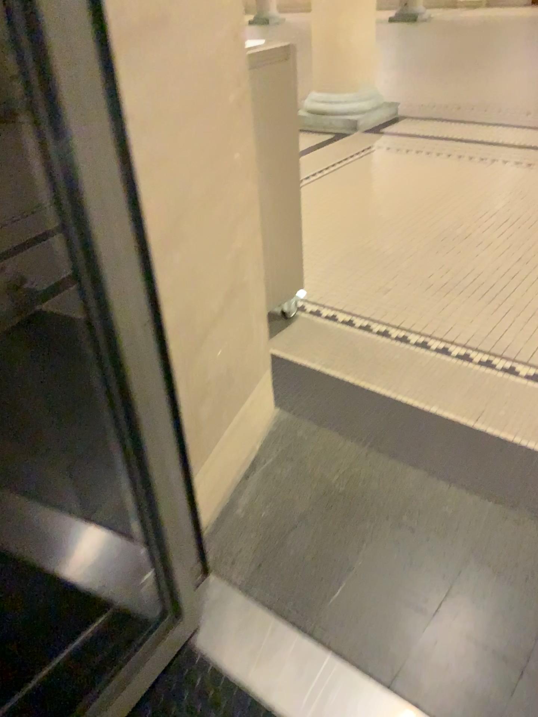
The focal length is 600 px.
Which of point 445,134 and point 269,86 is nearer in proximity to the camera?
point 269,86

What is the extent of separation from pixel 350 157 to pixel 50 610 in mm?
3924

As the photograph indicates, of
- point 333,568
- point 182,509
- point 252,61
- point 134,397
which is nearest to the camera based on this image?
point 134,397

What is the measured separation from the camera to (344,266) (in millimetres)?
2865

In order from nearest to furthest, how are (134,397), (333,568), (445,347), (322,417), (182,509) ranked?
(134,397) < (182,509) < (333,568) < (322,417) < (445,347)

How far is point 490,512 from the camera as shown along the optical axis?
1.56 metres

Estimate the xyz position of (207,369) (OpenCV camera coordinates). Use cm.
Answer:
(-15, 5, 143)

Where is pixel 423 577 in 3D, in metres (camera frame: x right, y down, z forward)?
(0.36, 0.53, 1.40)

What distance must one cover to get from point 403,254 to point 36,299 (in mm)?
2322

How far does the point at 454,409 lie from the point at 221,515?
828 millimetres

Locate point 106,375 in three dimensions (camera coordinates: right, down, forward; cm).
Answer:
(-24, 4, 90)

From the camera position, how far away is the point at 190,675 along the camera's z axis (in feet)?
4.10

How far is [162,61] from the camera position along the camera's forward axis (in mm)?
1053

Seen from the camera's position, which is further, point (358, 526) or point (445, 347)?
point (445, 347)

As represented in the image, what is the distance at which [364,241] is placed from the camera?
10.2 ft

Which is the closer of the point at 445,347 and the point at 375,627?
the point at 375,627

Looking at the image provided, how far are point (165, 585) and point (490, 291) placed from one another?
1897 mm

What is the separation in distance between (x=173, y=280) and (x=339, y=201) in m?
2.60

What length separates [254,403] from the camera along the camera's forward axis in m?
1.82

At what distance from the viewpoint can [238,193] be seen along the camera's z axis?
1445 millimetres

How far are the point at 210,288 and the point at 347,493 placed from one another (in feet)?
2.26

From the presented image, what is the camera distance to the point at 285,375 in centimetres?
210

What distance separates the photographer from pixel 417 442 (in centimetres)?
180
